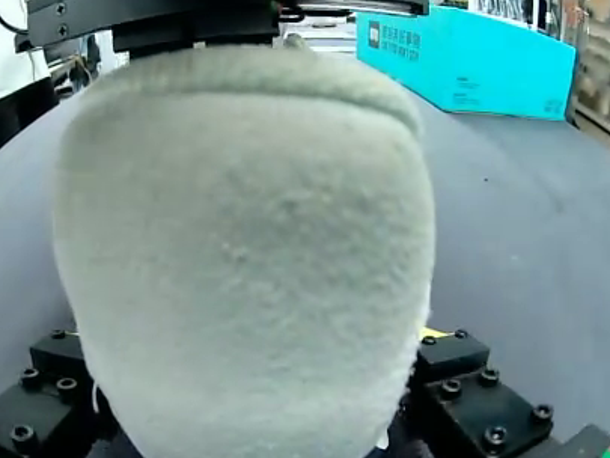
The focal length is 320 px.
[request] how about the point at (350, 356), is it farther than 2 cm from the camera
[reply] Yes
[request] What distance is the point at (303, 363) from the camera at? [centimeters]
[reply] 5 cm
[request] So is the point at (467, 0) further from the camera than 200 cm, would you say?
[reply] Yes
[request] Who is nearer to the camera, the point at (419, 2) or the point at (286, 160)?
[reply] The point at (286, 160)
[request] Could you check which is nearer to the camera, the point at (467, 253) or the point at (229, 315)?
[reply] The point at (229, 315)
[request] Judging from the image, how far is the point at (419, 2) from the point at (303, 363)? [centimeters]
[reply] 10 cm
